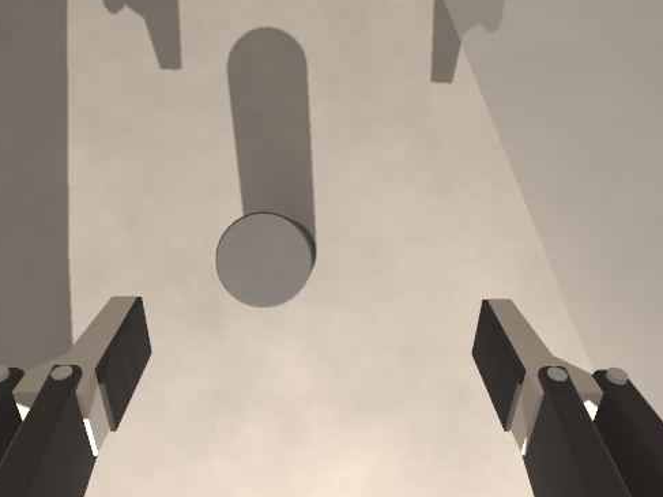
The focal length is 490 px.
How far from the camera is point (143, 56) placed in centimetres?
25.1

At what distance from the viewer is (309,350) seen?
25.6cm

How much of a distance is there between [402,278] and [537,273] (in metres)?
0.070

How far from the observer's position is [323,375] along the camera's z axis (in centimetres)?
25.6

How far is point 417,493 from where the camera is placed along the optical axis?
258mm

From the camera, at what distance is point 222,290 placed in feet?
0.836

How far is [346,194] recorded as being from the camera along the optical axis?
254 millimetres

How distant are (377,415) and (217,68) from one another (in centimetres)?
19.9

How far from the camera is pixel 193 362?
25.6cm

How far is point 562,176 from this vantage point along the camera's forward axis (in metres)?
0.254

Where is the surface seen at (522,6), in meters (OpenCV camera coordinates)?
(0.098, -0.124, 0.252)

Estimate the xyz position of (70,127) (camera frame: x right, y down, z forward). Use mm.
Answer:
(-135, -63, 252)

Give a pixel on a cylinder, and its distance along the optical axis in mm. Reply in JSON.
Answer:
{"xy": [264, 259], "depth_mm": 181}

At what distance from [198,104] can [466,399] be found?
0.208 metres

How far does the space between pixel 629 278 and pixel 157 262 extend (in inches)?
9.70
